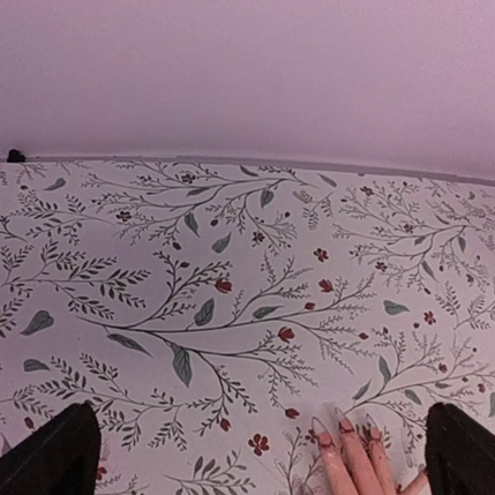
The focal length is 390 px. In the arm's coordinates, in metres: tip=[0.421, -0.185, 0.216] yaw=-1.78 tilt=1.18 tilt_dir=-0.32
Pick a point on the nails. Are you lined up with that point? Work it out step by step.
Nails: at (346, 425)
Where the gripper would land, going straight down: (189, 486)
Gap right in the image: about 0.121 m
Gap up in the image: about 0.051 m
Image right, in the arm's axes = (cos(yaw), sin(yaw)) = (cos(-1.78), sin(-1.78)) = (-0.208, -0.978)
Image up, in the arm's axes = (-sin(yaw), cos(yaw)) = (0.978, -0.208)
Move = gap right * image right + gap up * image up = 0.121 * (-0.208, -0.978) + 0.051 * (0.978, -0.208) = (0.025, -0.129) m
Target = tip + move = (0.421, -0.185) + (0.025, -0.129) = (0.446, -0.314) m
Distance to move = sqrt(0.025^2 + (-0.129)^2) = 0.131 m
Lined up (within 0.02 m)? 0.131 >= 0.02, so no
